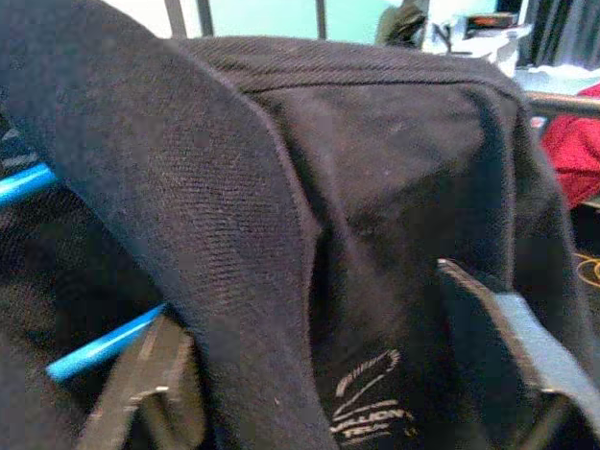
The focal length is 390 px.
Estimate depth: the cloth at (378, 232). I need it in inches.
4.9
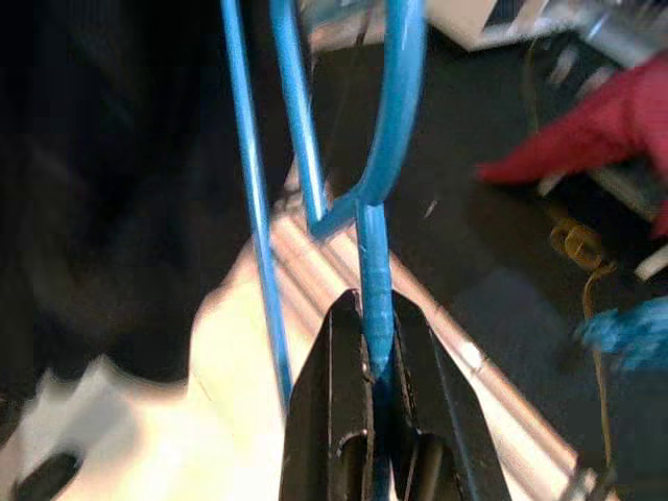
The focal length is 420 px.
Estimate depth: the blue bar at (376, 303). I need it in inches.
3.1
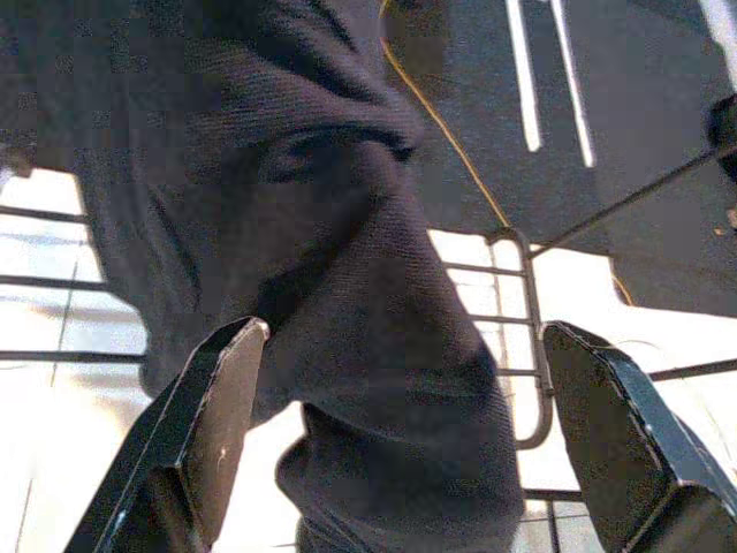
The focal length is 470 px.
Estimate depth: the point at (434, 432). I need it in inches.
4.7
